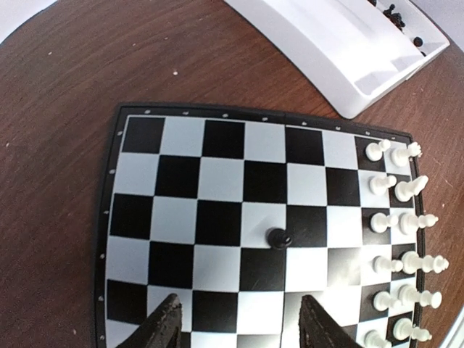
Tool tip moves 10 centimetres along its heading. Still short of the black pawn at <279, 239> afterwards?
No
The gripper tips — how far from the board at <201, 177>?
10.1 centimetres
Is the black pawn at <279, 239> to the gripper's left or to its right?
Right
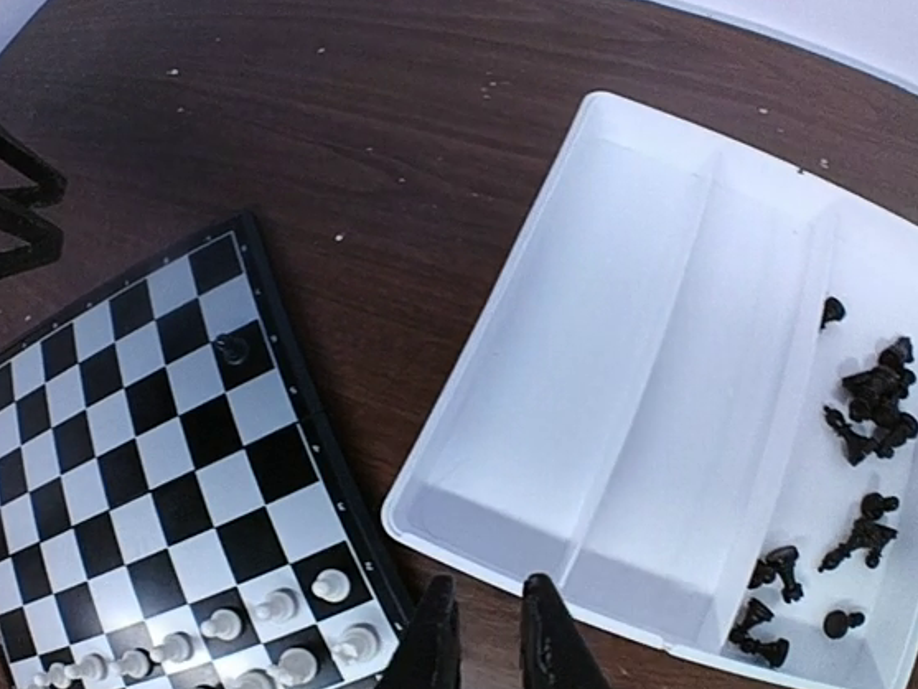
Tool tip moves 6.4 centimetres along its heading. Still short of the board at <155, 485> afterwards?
Yes
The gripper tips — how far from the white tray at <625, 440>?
19.0 centimetres
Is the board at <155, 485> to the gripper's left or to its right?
Left
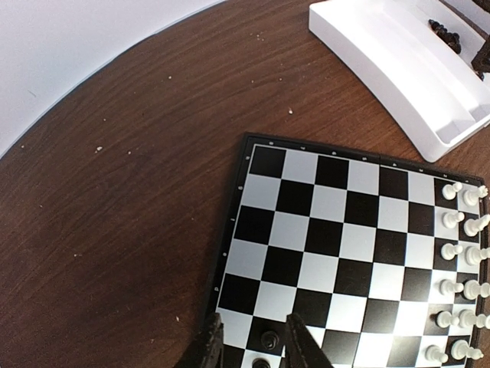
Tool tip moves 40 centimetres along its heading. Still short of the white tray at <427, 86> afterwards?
No
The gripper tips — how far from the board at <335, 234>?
14.6 centimetres
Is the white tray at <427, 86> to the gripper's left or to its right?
Right
